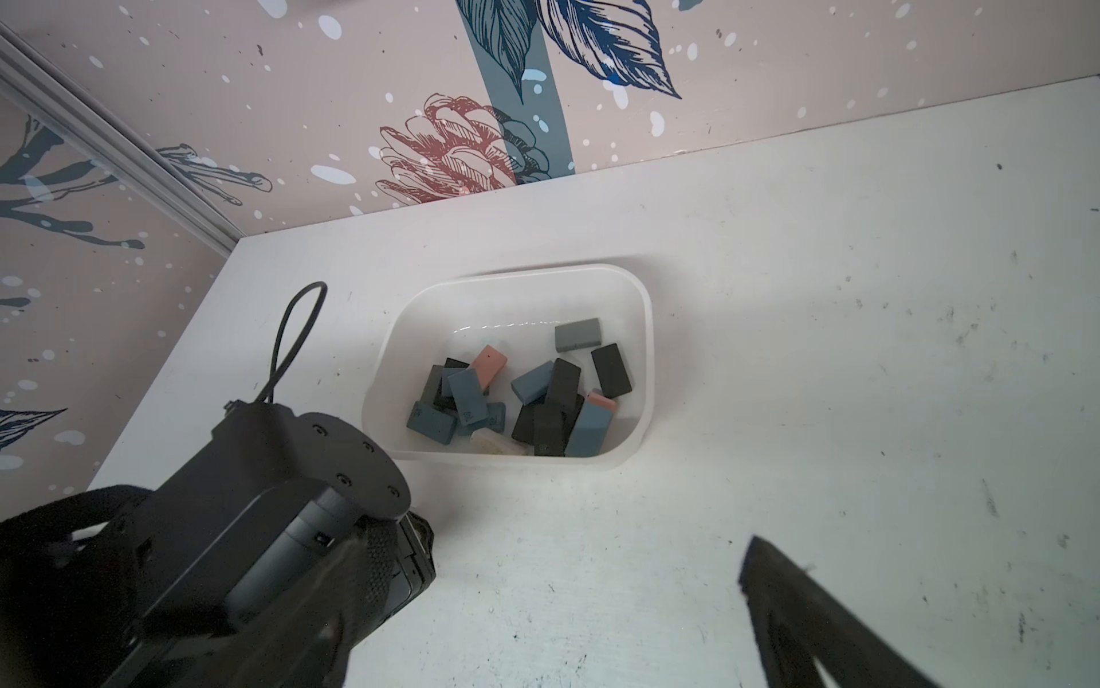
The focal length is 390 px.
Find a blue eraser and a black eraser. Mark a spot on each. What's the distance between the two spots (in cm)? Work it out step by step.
Blue eraser: at (529, 385), depth ≈ 35.3 cm
Black eraser: at (605, 356), depth ≈ 35.8 cm
Difference across the image ≈ 7.4 cm
Depth difference = 35.8 − 35.3 = 0.5 cm
Straight-line distance = √(difference across the image² + depth difference²) = √(7.4² + 0.5²) = 7.4 cm
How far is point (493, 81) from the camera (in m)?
0.465
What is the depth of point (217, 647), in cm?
12.9
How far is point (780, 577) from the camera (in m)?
0.081
